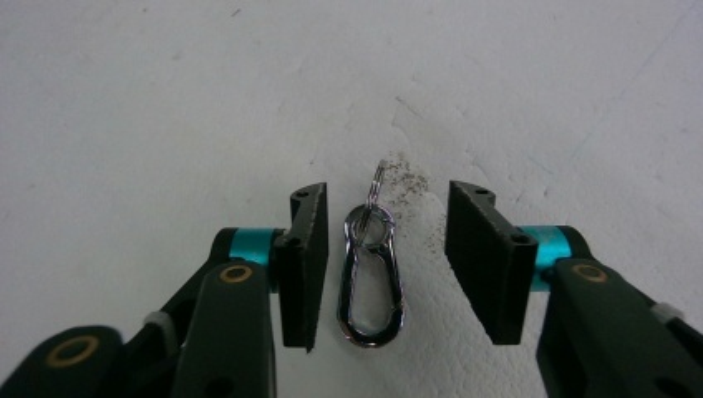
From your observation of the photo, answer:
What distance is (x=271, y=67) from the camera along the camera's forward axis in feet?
0.506

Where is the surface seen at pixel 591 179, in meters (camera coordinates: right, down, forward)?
(0.087, -0.007, 0.131)

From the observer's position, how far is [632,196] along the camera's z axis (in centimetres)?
12.8

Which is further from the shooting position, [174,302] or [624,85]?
[624,85]

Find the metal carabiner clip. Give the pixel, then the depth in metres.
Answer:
[372, 277], 0.130 metres

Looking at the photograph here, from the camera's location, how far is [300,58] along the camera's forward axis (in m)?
0.154

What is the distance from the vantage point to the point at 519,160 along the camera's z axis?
135 millimetres

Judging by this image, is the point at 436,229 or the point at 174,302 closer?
the point at 174,302

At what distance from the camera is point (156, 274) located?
138mm

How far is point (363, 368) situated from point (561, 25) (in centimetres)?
15.4

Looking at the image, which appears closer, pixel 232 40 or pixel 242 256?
pixel 242 256

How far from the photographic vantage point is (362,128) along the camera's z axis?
144 millimetres

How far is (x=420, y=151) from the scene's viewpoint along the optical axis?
5.48 inches

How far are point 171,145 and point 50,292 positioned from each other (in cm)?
7.3

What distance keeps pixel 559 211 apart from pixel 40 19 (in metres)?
0.245

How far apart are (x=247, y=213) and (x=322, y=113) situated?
0.050 metres

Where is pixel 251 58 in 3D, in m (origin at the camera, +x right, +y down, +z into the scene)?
(-0.044, -0.060, 0.156)

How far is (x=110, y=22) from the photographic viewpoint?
167 mm
